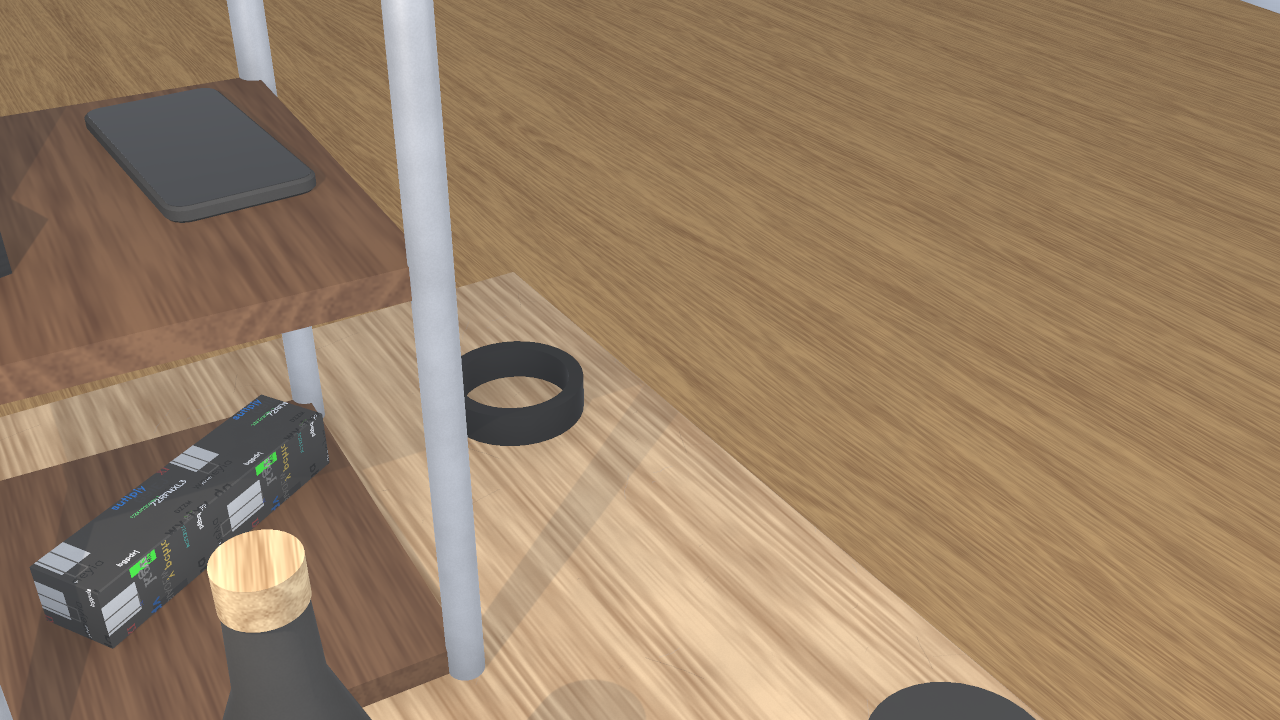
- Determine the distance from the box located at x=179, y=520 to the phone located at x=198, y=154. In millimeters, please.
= 204
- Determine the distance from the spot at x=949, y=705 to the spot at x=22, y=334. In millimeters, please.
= 469
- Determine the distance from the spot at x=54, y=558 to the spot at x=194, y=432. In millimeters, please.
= 175
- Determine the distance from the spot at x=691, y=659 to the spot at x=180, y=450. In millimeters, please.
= 363
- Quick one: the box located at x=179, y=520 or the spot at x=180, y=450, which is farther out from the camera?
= spot at x=180, y=450
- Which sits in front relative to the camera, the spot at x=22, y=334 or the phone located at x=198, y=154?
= spot at x=22, y=334
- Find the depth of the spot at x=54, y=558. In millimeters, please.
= 664
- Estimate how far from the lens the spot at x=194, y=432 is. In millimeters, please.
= 828
